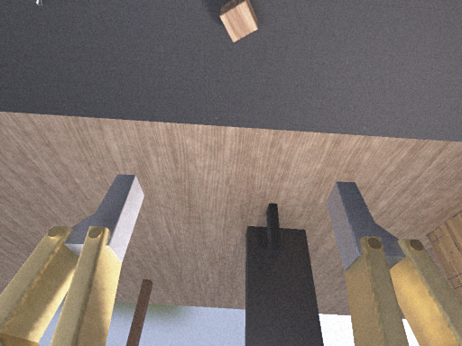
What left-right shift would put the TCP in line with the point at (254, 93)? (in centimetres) 2.3 cm right
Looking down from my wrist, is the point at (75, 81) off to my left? Yes
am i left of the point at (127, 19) No
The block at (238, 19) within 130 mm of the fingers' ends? No
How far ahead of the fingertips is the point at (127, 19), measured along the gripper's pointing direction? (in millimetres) 244 mm
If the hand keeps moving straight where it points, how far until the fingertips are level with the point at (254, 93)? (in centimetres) 24.5 cm
